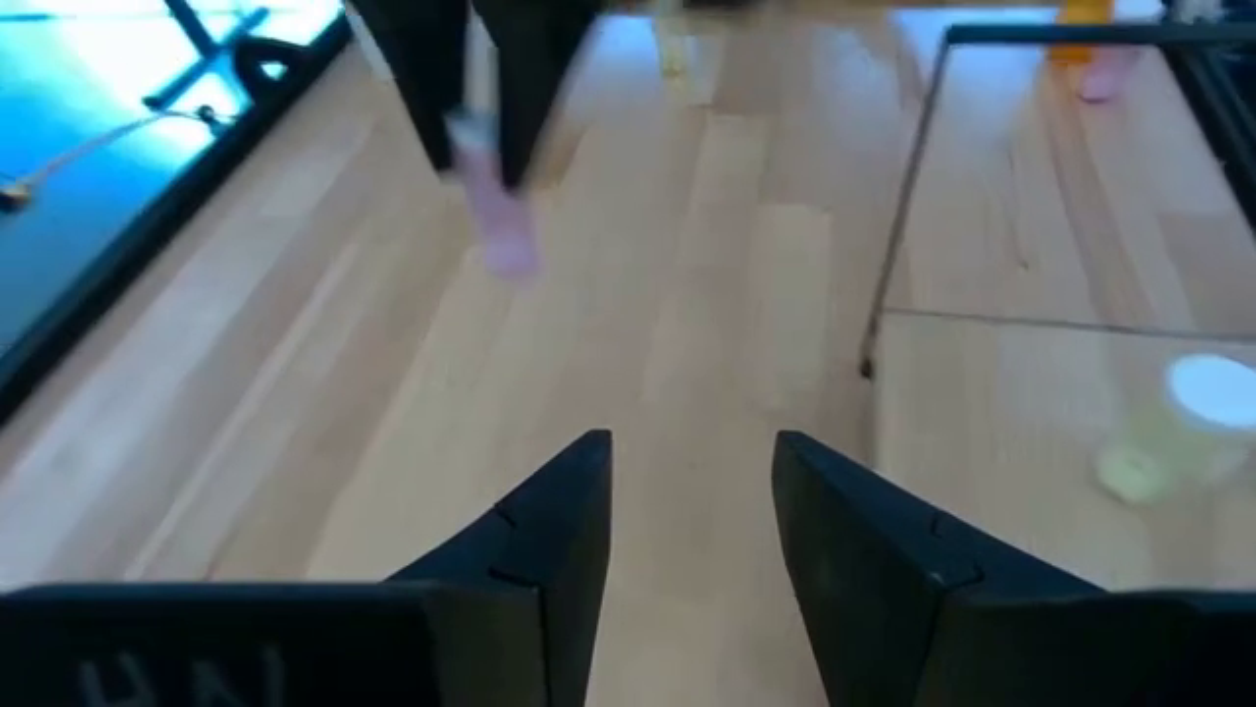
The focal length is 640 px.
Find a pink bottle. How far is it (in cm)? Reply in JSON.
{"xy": [507, 240], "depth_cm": 25.8}
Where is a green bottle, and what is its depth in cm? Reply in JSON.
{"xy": [1172, 427], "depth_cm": 19.8}
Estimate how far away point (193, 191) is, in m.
0.498
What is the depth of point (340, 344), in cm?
39.5
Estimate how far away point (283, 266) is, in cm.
44.8
